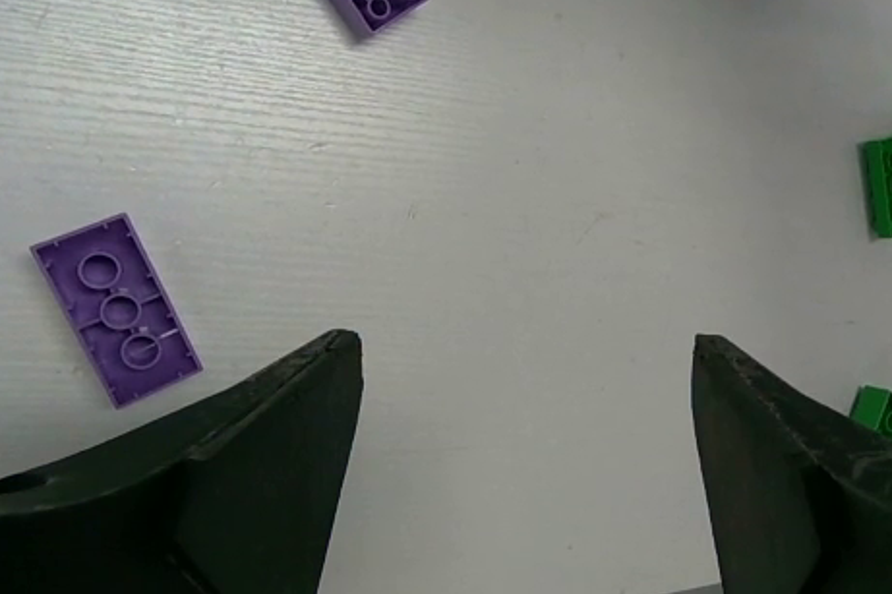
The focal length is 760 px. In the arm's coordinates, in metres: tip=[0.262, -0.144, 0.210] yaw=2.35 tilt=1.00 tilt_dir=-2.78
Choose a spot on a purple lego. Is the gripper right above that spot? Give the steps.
Purple lego: pixel (97, 267)
Where the gripper would land: (291, 300)
Error right in the picture ≈ -0.071 m
Error up in the picture ≈ 0.015 m
Picture right, in the arm's axes = (cos(yaw), sin(yaw)) = (cos(2.35), sin(2.35)) = (-0.703, 0.711)
Picture up, in the arm's axes = (-sin(yaw), cos(yaw)) = (-0.711, -0.703)
Move = error right · picture right + error up · picture up = -0.071 · (-0.703, 0.711) + 0.015 · (-0.711, -0.703) = (0.039, -0.061) m
Goal = tip + move = (0.262, -0.144) + (0.039, -0.061) = (0.301, -0.205) m
Distance to move = √(0.039² + (-0.061)²) = 0.072 m
Lined up (within 0.02 m)? 0.072 ≥ 0.02, so no
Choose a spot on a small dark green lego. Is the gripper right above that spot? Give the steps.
Small dark green lego: pixel (881, 411)
Where the gripper would land: (291, 300)
Error right in the picture ≈ 0.357 m
Error up in the picture ≈ -0.078 m
Picture right, in the arm's axes = (cos(yaw), sin(yaw)) = (cos(2.35), sin(2.35)) = (-0.703, 0.711)
Picture up, in the arm's axes = (-sin(yaw), cos(yaw)) = (-0.711, -0.703)
Move = error right · picture right + error up · picture up = 0.357 · (-0.703, 0.711) + (-0.078) · (-0.711, -0.703) = (-0.196, 0.309) m
Goal = tip + move = (0.262, -0.144) + (-0.196, 0.309) = (0.066, 0.165) m
Distance to move = √((-0.196)² + 0.309²) = 0.366 m
Lined up (within 0.02 m)? 0.366 ≥ 0.02, so no
